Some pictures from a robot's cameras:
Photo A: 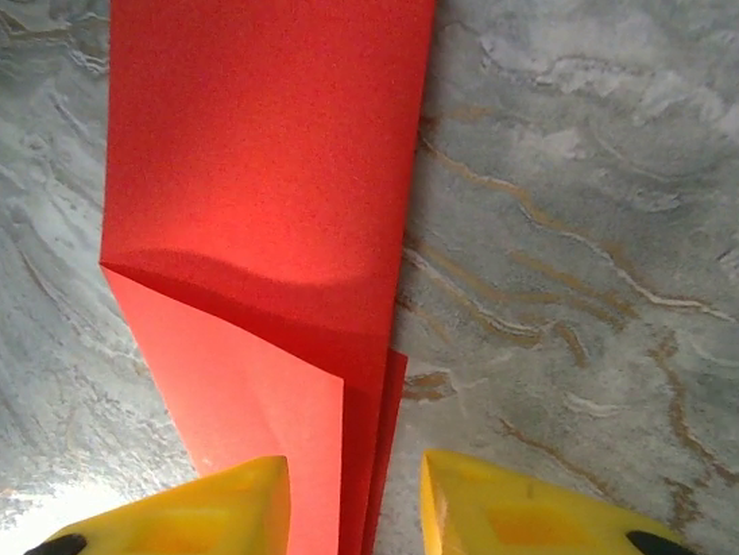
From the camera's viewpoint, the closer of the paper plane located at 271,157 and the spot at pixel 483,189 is the spot at pixel 483,189.
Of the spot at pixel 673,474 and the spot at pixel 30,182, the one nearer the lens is the spot at pixel 673,474.
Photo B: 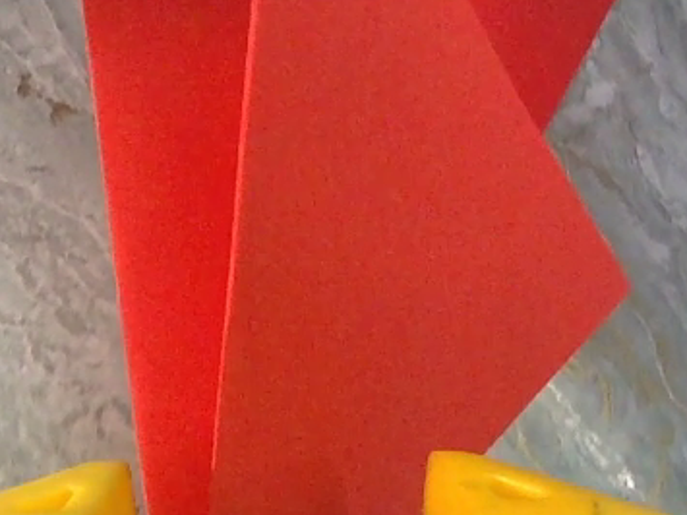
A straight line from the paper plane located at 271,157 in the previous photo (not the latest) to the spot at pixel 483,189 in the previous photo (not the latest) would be 5 cm long.
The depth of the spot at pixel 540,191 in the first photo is 9 cm.
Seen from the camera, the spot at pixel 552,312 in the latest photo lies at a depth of 11 cm.
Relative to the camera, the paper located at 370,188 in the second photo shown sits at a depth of 9 cm.
